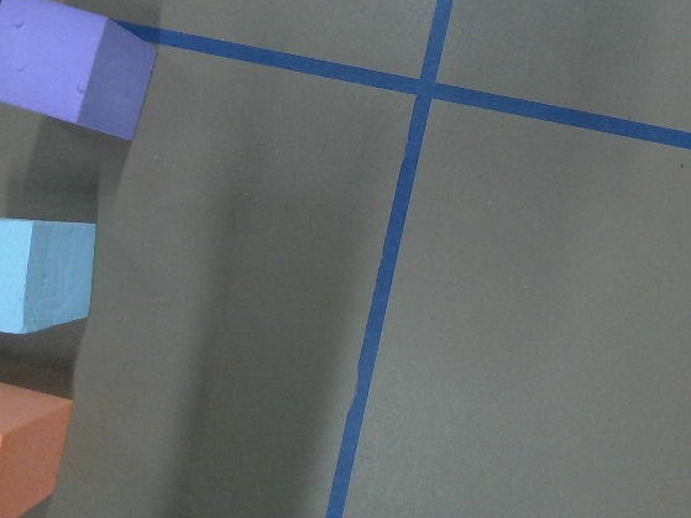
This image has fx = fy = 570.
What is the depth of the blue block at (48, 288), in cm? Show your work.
True size ≈ 6.2 cm
Edge pixels: (48, 221), (48, 328)
Size in the image = 328 − 221 = 107 px
Depth = focal length × true size ÷ size in the image = 570 × 6.2 ÷ 107 = 33.0 cm
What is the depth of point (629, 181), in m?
0.356
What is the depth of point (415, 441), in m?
0.357
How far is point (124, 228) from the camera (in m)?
0.368
